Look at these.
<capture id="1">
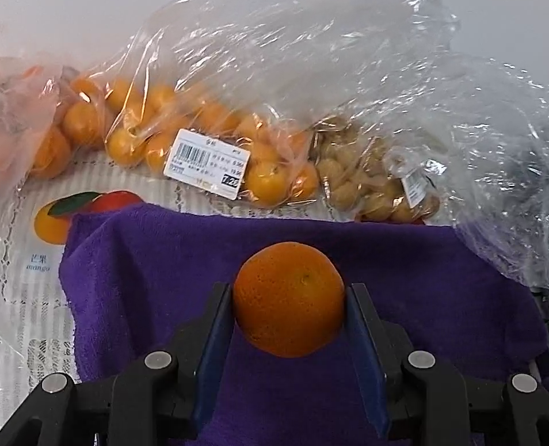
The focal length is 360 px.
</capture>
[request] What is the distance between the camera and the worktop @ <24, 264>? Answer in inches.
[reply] 7.4in
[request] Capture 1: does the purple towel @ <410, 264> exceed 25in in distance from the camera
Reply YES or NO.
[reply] NO
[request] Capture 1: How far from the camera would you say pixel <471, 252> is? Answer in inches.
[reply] 10.3in
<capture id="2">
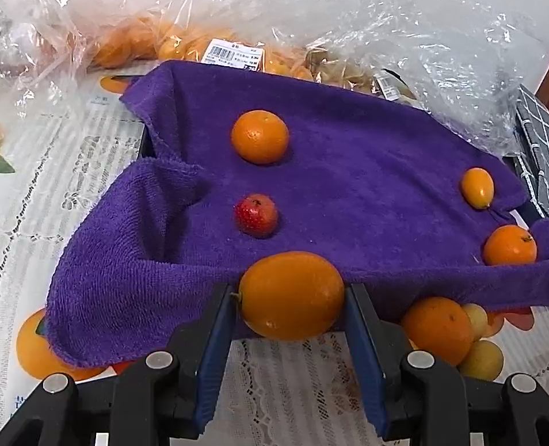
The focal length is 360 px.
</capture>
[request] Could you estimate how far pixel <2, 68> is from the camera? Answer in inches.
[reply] 7.5in
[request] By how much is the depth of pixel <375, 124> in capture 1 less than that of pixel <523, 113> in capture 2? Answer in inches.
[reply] 3.7in
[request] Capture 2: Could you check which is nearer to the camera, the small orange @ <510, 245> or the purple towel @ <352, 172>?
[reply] the small orange
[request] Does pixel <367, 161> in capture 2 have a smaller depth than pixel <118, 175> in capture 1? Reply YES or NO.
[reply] NO
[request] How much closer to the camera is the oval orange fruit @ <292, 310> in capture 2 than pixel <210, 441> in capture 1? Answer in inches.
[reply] 2.1in
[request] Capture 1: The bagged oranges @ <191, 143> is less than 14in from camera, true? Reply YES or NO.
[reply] YES
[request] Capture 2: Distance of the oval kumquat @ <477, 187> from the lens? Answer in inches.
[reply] 10.9in
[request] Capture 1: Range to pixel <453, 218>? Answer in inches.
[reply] 10.4in
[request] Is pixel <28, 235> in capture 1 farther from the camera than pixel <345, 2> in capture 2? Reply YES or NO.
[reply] NO
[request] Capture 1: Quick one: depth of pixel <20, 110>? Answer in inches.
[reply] 7.5in
